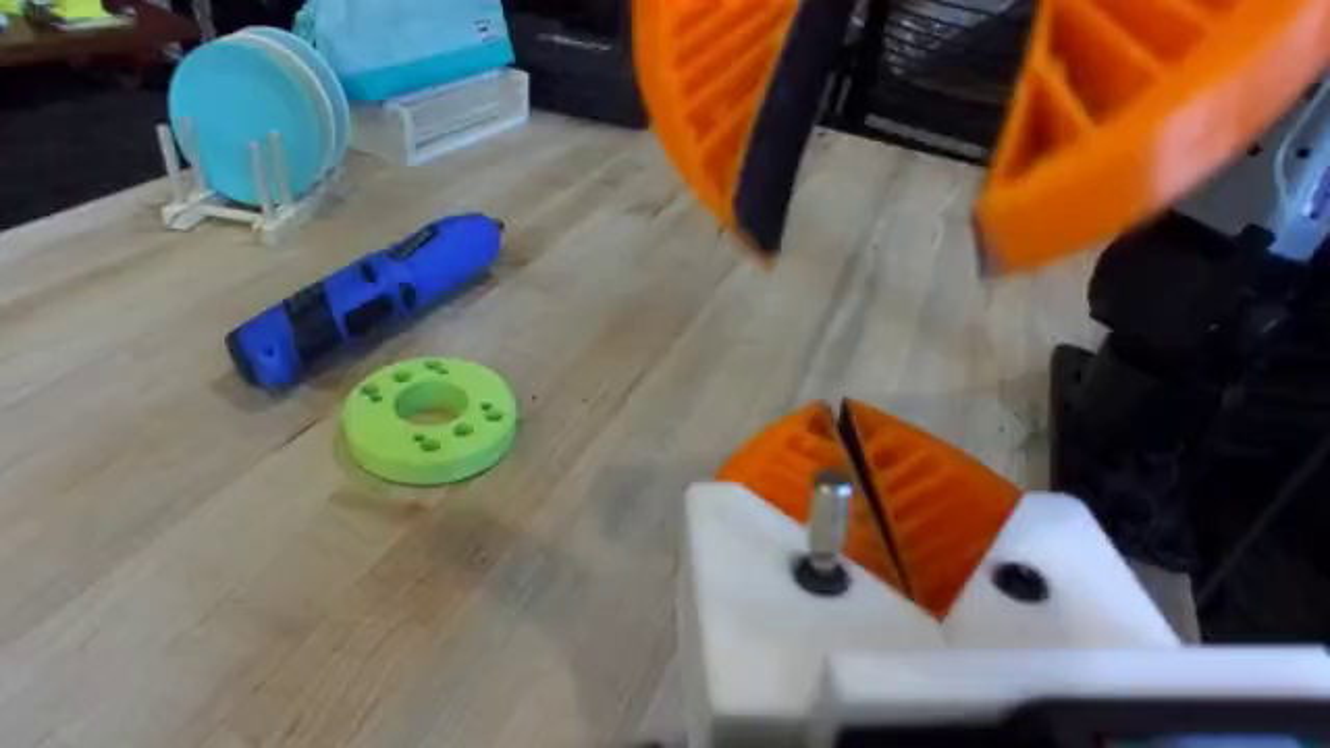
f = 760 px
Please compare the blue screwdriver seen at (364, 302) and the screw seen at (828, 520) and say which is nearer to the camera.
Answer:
the screw
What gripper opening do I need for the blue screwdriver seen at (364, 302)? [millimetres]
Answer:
approx. 46 millimetres
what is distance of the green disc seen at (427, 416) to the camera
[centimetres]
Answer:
approx. 41.4 centimetres
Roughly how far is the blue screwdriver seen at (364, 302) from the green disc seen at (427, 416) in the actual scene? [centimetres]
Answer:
approx. 8.9 centimetres
